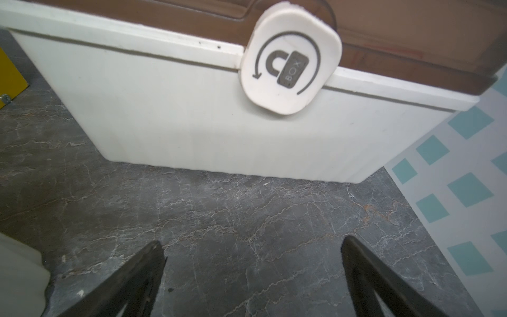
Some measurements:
Tell me the width of the rounded latch in the real world.
about 5.2 centimetres
Which is nearer in depth, the rounded latch or the storage box?
the rounded latch
